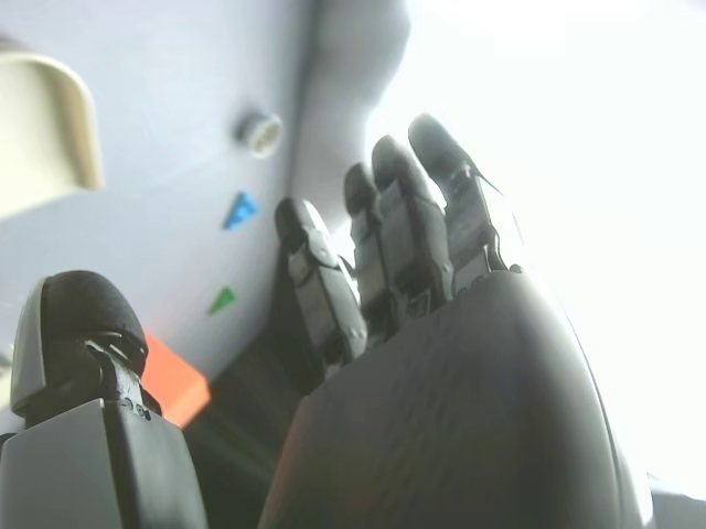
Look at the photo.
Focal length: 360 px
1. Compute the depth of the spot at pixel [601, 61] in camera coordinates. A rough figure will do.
~11 inches
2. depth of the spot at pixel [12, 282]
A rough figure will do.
~9 inches
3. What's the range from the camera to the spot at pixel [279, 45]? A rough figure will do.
~12 inches
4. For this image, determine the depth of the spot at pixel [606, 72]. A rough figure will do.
~11 inches
